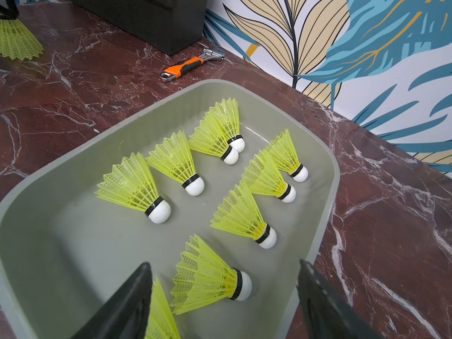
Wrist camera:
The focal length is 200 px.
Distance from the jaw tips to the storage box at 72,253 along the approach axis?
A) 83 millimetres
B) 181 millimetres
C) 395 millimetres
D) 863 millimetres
A)
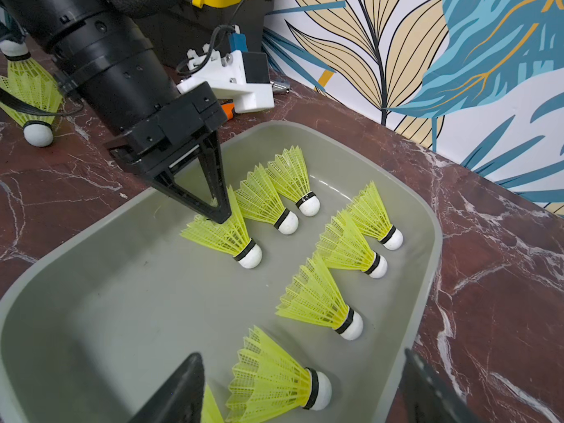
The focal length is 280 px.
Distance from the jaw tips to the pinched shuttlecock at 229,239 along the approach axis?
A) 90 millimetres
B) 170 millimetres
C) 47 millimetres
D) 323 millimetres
B)
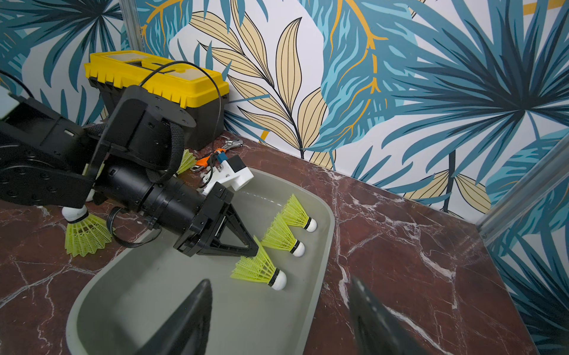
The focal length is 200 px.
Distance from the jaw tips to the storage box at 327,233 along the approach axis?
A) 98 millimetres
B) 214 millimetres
B)
